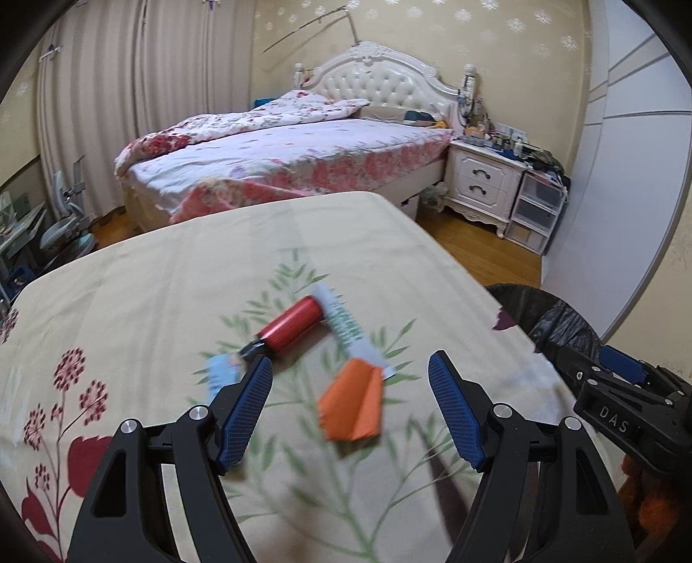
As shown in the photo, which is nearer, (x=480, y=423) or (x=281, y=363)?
(x=480, y=423)

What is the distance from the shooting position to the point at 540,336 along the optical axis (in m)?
0.33

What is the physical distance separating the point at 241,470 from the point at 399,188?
1.32m

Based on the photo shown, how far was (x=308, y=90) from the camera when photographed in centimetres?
228.5

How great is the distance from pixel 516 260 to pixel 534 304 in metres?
1.36

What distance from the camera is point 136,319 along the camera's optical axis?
201mm

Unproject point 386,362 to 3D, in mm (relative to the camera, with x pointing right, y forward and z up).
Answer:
(29, 183, -58)

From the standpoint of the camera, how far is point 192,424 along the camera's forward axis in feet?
0.20

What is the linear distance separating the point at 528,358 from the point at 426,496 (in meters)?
0.14

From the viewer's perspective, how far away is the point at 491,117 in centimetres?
154.8

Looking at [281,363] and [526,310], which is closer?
[281,363]

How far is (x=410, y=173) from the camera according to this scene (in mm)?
1272

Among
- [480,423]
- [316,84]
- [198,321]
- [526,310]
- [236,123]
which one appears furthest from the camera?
[316,84]

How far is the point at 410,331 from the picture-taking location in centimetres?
20.7

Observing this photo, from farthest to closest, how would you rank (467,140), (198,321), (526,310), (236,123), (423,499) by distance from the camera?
(467,140) → (236,123) → (526,310) → (198,321) → (423,499)

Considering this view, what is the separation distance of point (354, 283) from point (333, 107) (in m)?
2.05

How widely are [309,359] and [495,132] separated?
214.2 centimetres

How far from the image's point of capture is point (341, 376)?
15.2 centimetres

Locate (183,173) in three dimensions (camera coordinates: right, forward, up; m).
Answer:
(-0.476, 0.628, 0.319)

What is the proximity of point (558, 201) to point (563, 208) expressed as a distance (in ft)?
0.30

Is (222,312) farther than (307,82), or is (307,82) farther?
(307,82)

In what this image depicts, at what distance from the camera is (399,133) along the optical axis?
4.044ft

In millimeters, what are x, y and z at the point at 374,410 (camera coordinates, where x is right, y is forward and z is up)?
(17, 149, -79)
